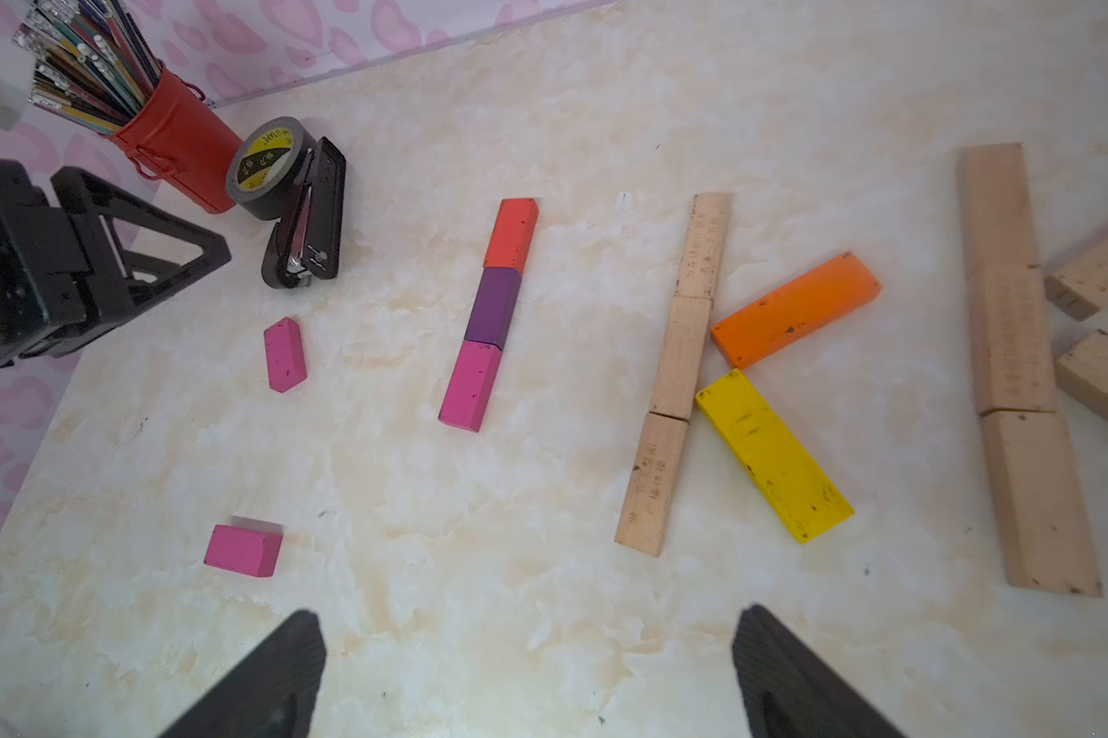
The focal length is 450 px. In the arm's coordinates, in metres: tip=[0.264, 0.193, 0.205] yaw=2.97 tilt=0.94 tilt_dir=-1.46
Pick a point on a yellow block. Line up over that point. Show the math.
Yellow block: pixel (772, 457)
Spot straight below the gripper: (640, 614)
Error right in the picture ≈ 0.079 m
Error up in the picture ≈ 0.075 m
Picture right, in the arm's axes = (cos(yaw), sin(yaw)) = (cos(2.97), sin(2.97)) = (-0.985, 0.171)
Picture up, in the arm's axes = (-sin(yaw), cos(yaw)) = (-0.171, -0.985)
Move = error right * picture right + error up * picture up = 0.079 * (-0.985, 0.171) + 0.075 * (-0.171, -0.985) = (-0.091, -0.060) m
New position = tip + move = (0.264, 0.193) + (-0.091, -0.060) = (0.173, 0.133) m
Distance to move = sqrt((-0.091)^2 + (-0.060)^2) = 0.109 m
Lined up before moving (within 0.02 m)? 0.109 >= 0.02, so no
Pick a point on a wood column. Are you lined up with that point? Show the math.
Wood column: pixel (676, 370)
Spot straight below the gripper: (640, 614)
Error right in the picture ≈ 0.036 m
Error up in the picture ≈ 0.129 m
Picture right, in the arm's axes = (cos(yaw), sin(yaw)) = (cos(2.97), sin(2.97)) = (-0.985, 0.171)
Picture up, in the arm's axes = (-sin(yaw), cos(yaw)) = (-0.171, -0.985)
Move = error right * picture right + error up * picture up = 0.036 * (-0.985, 0.171) + 0.129 * (-0.171, -0.985) = (-0.058, -0.121) m
New position = tip + move = (0.264, 0.193) + (-0.058, -0.121) = (0.206, 0.072) m
Distance to move = sqrt((-0.058)^2 + (-0.121)^2) = 0.134 m
Lined up (within 0.02 m)? 0.134 >= 0.02, so no
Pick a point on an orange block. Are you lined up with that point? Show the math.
Orange block: pixel (795, 309)
Spot straight below the gripper: (640, 614)
Error right in the picture ≈ 0.107 m
Error up in the picture ≈ 0.156 m
Picture right, in the arm's axes = (cos(yaw), sin(yaw)) = (cos(2.97), sin(2.97)) = (-0.985, 0.171)
Picture up, in the arm's axes = (-sin(yaw), cos(yaw)) = (-0.171, -0.985)
Move = error right * picture right + error up * picture up = 0.107 * (-0.985, 0.171) + 0.156 * (-0.171, -0.985) = (-0.132, -0.135) m
New position = tip + move = (0.264, 0.193) + (-0.132, -0.135) = (0.132, 0.058) m
Distance to move = sqrt((-0.132)^2 + (-0.135)^2) = 0.189 m
Lined up (within 0.02 m)? 0.189 >= 0.02, so no
